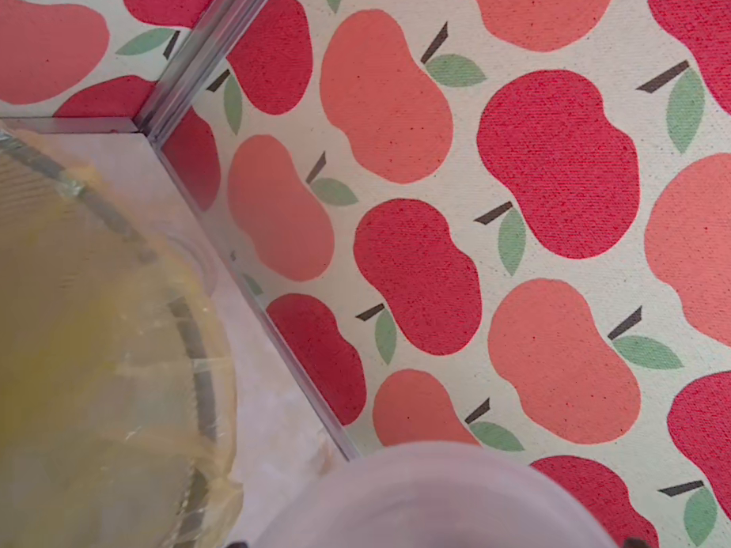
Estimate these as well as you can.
lens-to-surface at column 408, row 410 distance: 68.0 cm
depth difference (the surface at column 729, row 301 farther than the surface at column 194, row 298): 20.4 cm
the surface at column 671, row 282/the surface at column 61, row 376 farther from lens: the surface at column 671, row 282
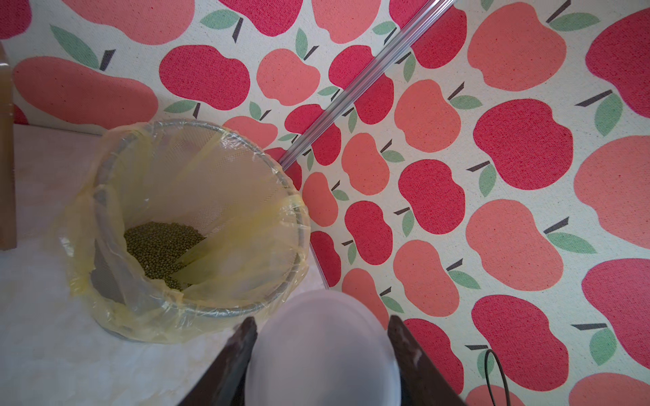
lens-to-surface at column 281, row 347 distance: 8.3 cm
depth difference (the surface at column 401, row 267 farther than the surface at column 56, row 82): 25.7 cm
the surface at column 489, row 147/the surface at column 305, row 180 farther from lens: the surface at column 305, row 180
